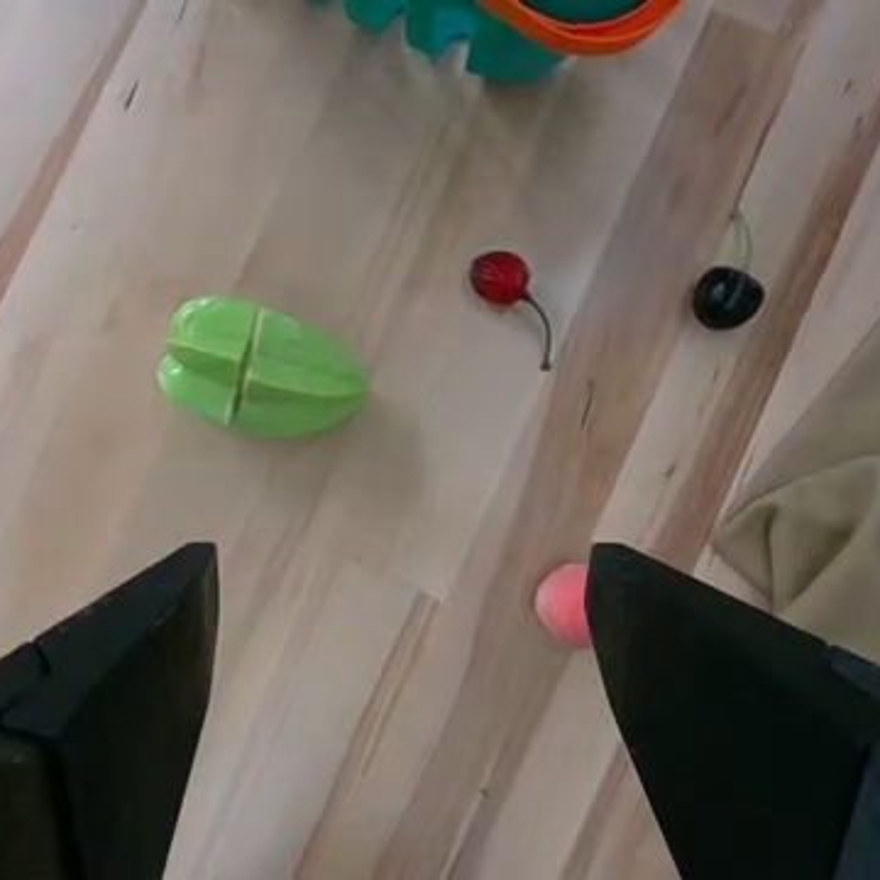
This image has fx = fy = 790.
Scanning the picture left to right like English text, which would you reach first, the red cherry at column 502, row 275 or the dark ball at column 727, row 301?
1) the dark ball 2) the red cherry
2
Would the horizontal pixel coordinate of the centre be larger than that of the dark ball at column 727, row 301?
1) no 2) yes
1
